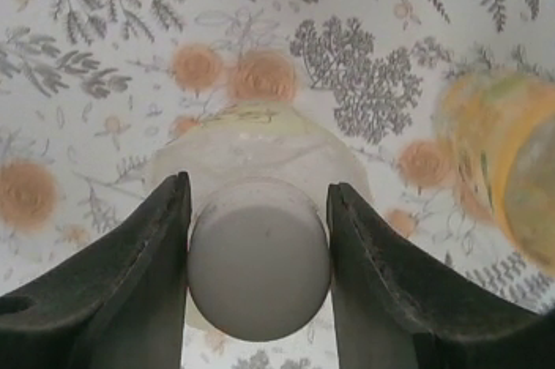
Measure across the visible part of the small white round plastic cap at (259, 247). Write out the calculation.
Actual size ≈ 3.4 cm
Edges: (259, 180), (259, 341)
Apparent size = 341 - 180 = 161 px
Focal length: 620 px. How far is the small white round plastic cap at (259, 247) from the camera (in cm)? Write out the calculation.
Depth = focal length * actual size / apparent size = 620 * 3.4 / 161 = 13.1 cm
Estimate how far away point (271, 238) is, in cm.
13.0
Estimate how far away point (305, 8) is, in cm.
36.4
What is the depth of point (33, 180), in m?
0.400
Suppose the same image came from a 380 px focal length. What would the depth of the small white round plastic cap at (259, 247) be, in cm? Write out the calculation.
Depth = focal length * actual size / apparent size = 380 * 3.4 / 161 = 8.0 cm
